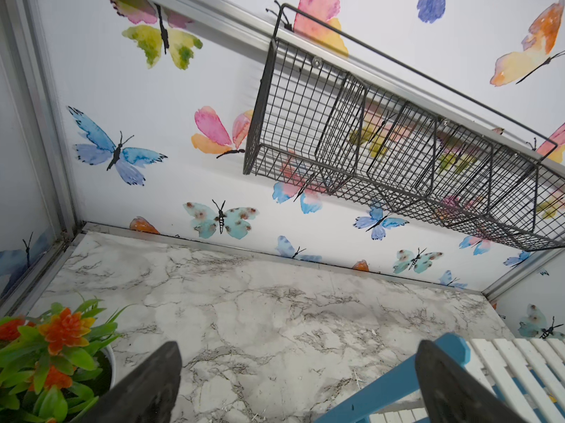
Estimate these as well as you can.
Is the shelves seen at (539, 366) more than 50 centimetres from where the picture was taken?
No
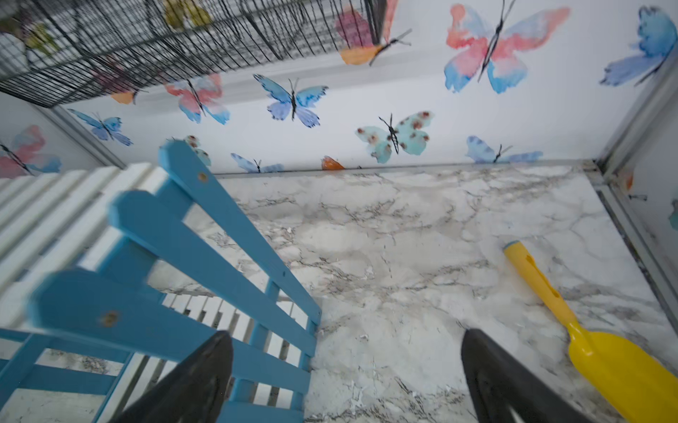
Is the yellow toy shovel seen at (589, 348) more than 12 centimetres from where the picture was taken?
Yes
